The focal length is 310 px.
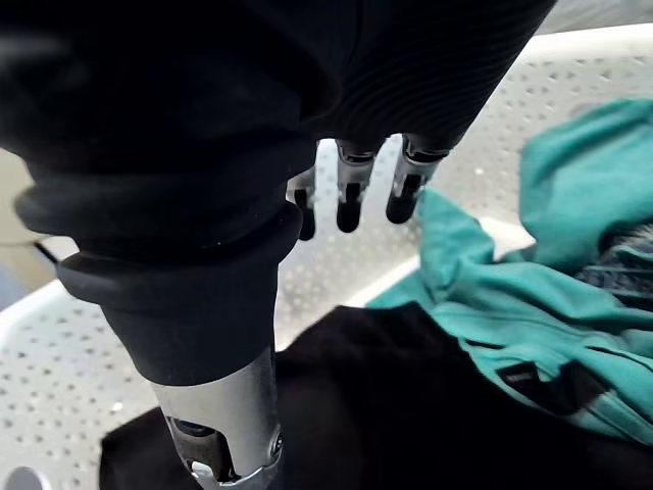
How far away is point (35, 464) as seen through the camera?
0.154 metres

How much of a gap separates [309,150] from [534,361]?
0.581 feet

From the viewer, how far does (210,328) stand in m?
0.058

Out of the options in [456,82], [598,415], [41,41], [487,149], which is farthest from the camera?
[487,149]

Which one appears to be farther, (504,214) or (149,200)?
(504,214)

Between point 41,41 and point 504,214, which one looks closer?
point 41,41

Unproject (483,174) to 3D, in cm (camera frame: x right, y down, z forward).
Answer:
(13.4, -6.9, 25.5)

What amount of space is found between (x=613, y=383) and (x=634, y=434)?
0.023m

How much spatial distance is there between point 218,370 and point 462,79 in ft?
0.272

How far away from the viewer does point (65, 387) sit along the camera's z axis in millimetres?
168

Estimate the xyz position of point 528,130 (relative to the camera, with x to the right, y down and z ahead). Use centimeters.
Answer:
(14.6, -9.0, 21.7)

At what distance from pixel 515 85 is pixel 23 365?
33.1 cm

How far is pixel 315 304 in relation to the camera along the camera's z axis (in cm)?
25.1

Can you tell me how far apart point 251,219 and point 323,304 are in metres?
0.205

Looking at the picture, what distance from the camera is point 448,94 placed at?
0.074 metres

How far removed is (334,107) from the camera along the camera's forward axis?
64mm

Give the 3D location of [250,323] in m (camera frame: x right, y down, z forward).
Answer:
(-0.014, 0.013, 0.064)

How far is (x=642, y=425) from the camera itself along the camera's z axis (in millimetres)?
136

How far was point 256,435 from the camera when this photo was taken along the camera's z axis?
3.20 inches

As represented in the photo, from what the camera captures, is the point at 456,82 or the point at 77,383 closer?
the point at 456,82

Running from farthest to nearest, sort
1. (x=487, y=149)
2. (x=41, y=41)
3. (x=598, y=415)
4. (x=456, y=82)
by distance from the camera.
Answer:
(x=487, y=149) > (x=598, y=415) > (x=456, y=82) > (x=41, y=41)

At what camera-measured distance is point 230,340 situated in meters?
0.062

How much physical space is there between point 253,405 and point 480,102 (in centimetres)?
9.7
